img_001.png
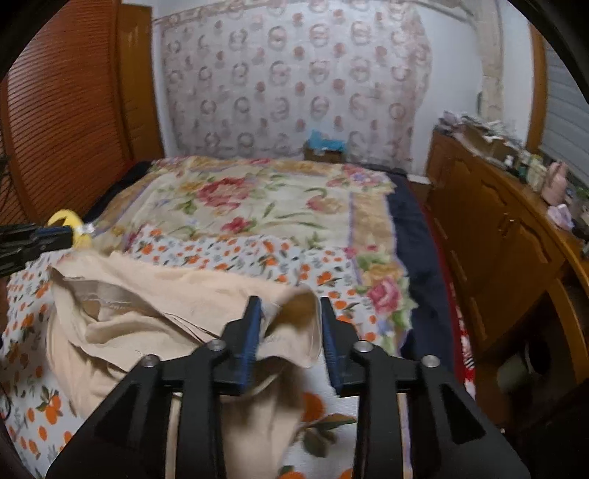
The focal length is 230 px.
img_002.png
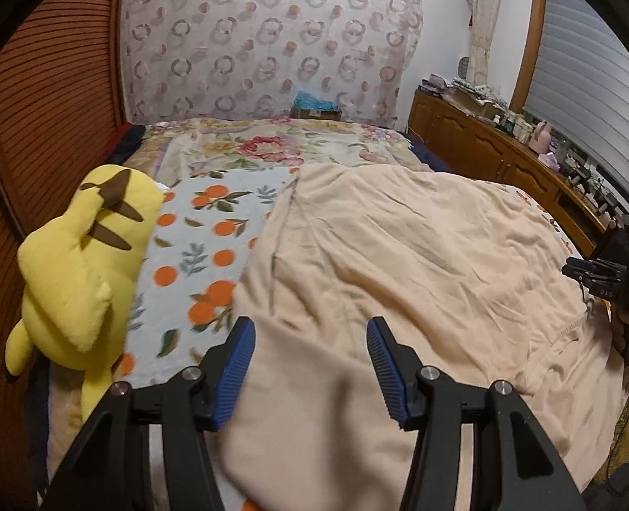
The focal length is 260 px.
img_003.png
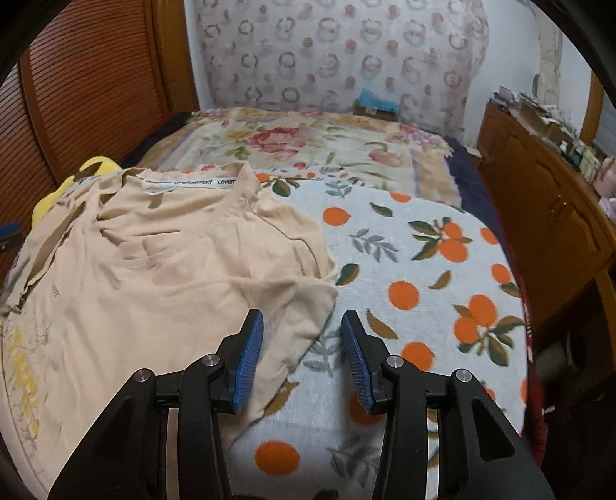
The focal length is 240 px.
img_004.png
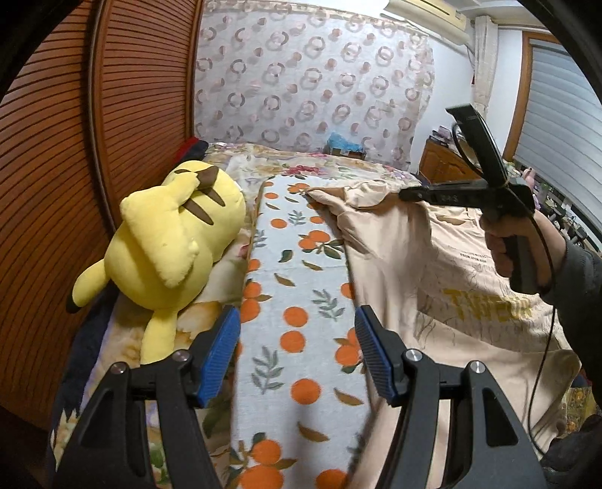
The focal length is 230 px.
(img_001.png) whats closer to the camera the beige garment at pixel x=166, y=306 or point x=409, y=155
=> I'd say the beige garment at pixel x=166, y=306.
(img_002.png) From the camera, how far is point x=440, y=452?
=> Close to 4.2 centimetres.
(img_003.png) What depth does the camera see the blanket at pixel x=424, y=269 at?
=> About 15.2 centimetres.
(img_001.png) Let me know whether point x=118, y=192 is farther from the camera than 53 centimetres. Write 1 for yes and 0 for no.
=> 1
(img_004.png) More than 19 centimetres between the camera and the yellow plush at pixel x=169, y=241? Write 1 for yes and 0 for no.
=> 1
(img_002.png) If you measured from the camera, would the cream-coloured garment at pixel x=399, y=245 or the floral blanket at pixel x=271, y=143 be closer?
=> That's the cream-coloured garment.
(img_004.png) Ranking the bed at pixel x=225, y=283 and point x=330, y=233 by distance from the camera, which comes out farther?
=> I'd go with the bed at pixel x=225, y=283.
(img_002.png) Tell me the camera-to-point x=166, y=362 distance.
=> 14.4 centimetres from the camera.
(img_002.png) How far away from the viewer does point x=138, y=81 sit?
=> Its depth is about 128.6 centimetres.
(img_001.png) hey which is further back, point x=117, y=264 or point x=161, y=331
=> Point x=117, y=264 lies farther out.
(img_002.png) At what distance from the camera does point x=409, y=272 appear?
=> Somewhere near 22.4 centimetres.
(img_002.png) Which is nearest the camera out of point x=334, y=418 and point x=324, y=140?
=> Point x=334, y=418 is closer to the camera.
